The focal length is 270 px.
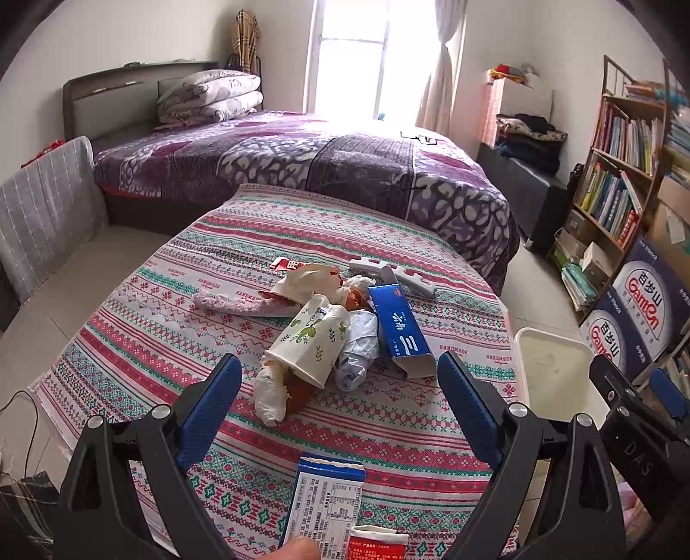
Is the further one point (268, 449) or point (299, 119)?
point (299, 119)

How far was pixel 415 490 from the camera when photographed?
184 millimetres

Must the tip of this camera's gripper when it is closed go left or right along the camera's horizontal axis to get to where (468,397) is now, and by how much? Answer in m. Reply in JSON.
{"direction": "right", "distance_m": 0.046}

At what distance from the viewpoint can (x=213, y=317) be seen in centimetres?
31.4

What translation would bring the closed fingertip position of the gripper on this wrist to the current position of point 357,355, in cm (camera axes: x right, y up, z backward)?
(1.7, -3.2, -11.8)

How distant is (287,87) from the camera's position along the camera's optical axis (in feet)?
6.988

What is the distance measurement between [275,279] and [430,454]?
1.001 feet

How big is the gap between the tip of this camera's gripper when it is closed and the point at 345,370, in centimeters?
12.0

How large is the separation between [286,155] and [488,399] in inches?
28.34

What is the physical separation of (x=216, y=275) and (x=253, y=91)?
6.550ft

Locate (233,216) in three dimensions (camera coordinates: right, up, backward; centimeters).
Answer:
(-22.1, 14.3, -50.6)

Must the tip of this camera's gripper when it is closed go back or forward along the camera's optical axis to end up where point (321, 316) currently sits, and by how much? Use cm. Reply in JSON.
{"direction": "forward", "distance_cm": 11.9}

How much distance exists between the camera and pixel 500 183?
5.020 ft

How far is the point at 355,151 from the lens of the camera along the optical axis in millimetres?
683

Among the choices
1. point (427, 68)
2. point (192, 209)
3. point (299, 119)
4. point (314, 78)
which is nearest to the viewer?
point (192, 209)

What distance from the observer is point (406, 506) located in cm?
17.1

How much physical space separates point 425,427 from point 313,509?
139 mm

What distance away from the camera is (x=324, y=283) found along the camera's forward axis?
0.327 meters

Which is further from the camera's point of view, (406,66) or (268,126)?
(406,66)

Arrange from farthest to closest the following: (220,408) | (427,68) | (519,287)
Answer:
(427,68) > (519,287) > (220,408)

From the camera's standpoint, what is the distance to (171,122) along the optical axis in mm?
1304

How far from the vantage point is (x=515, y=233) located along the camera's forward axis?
614 mm

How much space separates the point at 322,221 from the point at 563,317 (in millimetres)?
997

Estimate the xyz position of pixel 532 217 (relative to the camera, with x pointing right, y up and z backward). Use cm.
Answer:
(100.1, 35.5, -108.5)

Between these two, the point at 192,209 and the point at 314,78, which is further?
the point at 314,78

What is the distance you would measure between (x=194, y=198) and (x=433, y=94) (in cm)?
224.2

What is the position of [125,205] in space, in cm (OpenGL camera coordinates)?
(-96.6, 36.2, -86.6)
